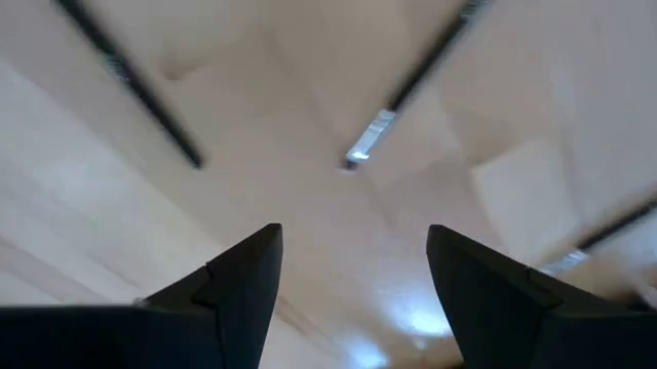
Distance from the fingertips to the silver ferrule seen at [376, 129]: 3 in.
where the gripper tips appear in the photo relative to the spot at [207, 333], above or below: Above.
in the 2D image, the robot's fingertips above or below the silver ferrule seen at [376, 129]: Below.
